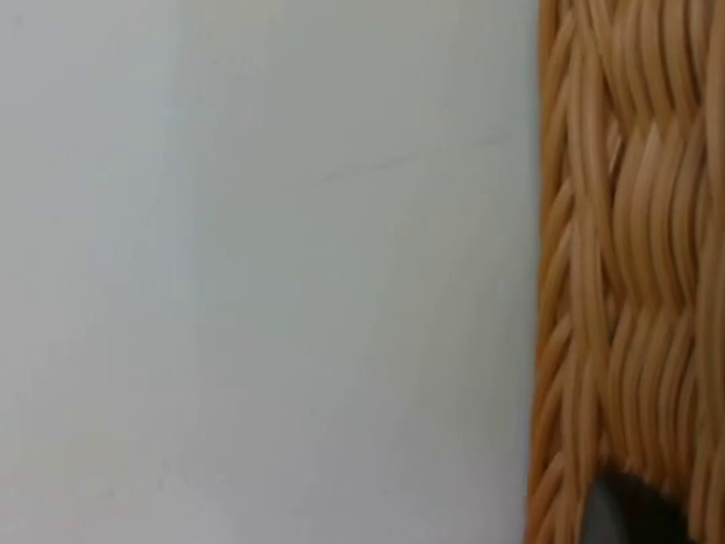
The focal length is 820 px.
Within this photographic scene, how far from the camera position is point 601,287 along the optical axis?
0.13 meters

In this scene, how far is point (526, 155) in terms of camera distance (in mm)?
181

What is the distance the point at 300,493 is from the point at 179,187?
2.44 inches

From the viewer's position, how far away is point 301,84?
0.16m

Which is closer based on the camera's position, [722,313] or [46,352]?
[722,313]

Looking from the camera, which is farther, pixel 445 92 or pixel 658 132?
pixel 445 92

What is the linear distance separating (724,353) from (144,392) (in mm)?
93

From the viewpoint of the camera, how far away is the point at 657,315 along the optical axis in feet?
0.39

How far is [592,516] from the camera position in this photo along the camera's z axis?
11.3 cm

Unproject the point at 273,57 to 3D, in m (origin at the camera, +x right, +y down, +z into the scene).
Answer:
(-0.016, -0.040, 0.155)

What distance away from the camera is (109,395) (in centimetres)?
14.1

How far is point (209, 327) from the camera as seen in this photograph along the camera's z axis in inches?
5.88

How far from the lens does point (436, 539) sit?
0.17m

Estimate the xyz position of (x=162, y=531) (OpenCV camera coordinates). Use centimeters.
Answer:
(-3.5, 4.6, 14.6)

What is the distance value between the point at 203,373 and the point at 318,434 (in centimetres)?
2.6

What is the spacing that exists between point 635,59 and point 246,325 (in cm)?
8.0

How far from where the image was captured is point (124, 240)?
0.14 meters

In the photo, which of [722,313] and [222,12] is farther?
[222,12]

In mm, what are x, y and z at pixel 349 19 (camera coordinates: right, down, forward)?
(-3, -49, 161)

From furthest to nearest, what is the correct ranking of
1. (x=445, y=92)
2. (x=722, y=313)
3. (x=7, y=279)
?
(x=445, y=92) → (x=7, y=279) → (x=722, y=313)

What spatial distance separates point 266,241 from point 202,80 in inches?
1.21

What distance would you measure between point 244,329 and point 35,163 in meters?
0.04

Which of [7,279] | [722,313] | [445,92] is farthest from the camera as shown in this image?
[445,92]
